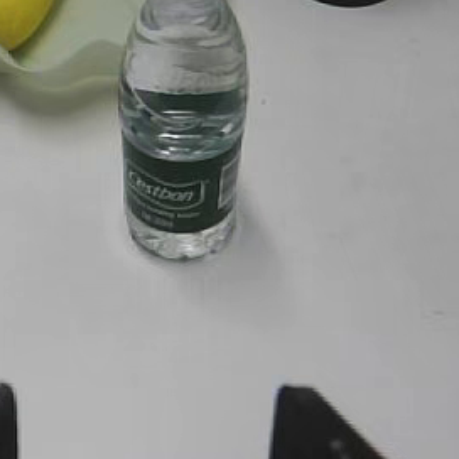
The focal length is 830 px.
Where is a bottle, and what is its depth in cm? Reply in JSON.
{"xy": [184, 58], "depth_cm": 33.8}
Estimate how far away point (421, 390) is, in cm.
38.1
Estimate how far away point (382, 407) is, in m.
0.38
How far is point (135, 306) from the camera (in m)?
0.41
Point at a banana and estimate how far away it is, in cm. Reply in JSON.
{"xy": [12, 12], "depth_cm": 51.4}
